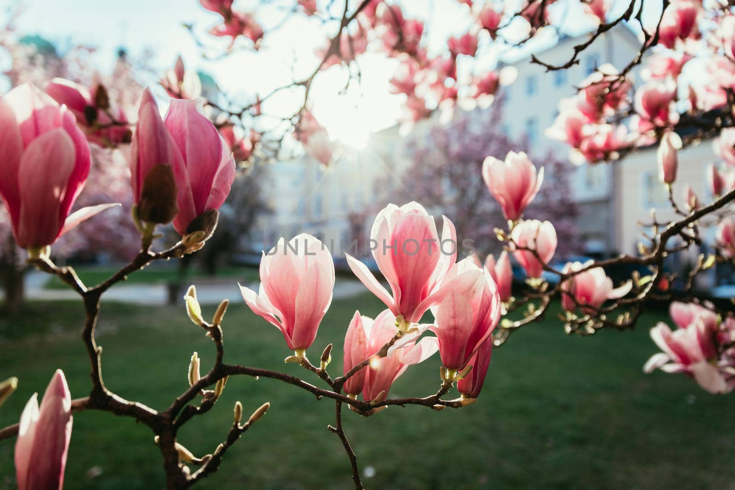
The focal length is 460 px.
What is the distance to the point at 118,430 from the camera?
3734 mm

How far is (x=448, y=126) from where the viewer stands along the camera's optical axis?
43.2ft

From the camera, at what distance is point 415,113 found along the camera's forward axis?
287 centimetres

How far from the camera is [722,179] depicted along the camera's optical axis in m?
1.62

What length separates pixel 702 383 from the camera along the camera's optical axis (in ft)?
4.32

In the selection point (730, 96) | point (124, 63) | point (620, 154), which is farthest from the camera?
point (124, 63)

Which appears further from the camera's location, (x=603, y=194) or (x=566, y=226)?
(x=603, y=194)

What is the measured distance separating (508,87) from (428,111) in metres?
19.3

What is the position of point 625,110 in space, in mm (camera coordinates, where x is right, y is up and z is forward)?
(1059, 553, 1889)

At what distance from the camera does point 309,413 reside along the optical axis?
423 centimetres

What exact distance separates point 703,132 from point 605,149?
1.10 ft

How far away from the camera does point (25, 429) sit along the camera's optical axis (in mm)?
449

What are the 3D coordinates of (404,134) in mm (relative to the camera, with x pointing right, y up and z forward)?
(251, 751, 3119)

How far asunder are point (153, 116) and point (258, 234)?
2635 centimetres

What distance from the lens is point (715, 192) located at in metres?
1.62

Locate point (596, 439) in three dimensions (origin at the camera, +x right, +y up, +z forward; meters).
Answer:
(1.88, -1.60, 3.78)

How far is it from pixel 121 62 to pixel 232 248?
10.6m

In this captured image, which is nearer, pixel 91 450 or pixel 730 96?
pixel 730 96

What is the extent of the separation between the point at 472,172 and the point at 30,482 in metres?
11.9

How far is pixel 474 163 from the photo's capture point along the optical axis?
1178 cm

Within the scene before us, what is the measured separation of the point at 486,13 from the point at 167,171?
1.98 m

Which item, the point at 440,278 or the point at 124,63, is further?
the point at 124,63

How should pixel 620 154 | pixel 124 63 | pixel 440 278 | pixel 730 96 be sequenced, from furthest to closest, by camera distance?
pixel 124 63 > pixel 620 154 > pixel 730 96 > pixel 440 278
